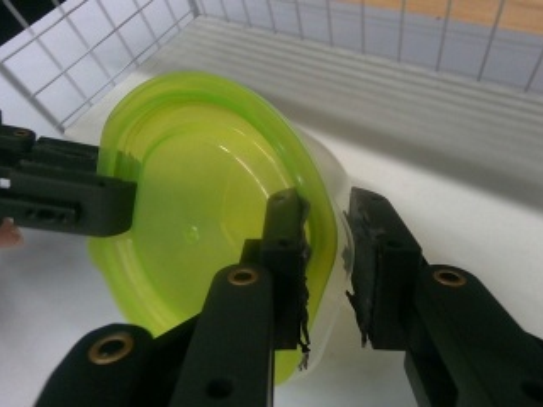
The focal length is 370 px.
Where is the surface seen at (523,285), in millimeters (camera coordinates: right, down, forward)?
(104, 34, 146)

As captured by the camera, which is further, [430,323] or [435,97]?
[435,97]

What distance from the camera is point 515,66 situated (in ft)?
0.701

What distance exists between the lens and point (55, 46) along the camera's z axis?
37.7 cm

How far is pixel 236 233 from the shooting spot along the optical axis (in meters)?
0.127

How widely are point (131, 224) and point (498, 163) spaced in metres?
0.174

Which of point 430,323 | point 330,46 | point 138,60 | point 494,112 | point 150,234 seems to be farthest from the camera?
point 138,60

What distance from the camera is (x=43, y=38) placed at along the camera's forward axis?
39.1 cm

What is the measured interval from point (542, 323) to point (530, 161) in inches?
3.19

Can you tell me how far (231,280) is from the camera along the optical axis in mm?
71

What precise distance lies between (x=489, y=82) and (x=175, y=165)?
0.190 metres

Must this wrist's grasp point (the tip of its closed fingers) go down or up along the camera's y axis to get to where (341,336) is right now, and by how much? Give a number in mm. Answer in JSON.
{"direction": "down", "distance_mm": 54}

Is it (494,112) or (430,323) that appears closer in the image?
(430,323)

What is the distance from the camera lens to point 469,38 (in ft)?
0.793

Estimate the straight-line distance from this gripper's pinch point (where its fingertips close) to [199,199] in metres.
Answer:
0.046

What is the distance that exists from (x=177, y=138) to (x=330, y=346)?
0.363ft

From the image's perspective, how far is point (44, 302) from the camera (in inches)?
8.30

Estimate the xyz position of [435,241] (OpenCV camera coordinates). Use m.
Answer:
(0.075, 0.018, 0.165)

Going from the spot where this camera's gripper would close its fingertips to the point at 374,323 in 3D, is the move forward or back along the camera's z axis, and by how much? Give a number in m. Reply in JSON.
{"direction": "back", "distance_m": 0.035}

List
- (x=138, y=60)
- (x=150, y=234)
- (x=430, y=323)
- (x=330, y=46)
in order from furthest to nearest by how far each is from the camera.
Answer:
(x=138, y=60), (x=330, y=46), (x=150, y=234), (x=430, y=323)

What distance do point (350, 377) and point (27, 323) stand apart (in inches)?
6.84

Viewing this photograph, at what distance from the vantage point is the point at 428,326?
6.1 cm

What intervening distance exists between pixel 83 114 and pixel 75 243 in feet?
0.344

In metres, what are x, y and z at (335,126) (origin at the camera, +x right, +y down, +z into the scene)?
(0.038, -0.046, 0.218)

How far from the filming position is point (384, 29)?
26.5cm

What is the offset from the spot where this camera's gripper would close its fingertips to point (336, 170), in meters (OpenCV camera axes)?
(0.022, -0.024, 0.086)

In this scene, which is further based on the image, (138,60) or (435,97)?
(138,60)
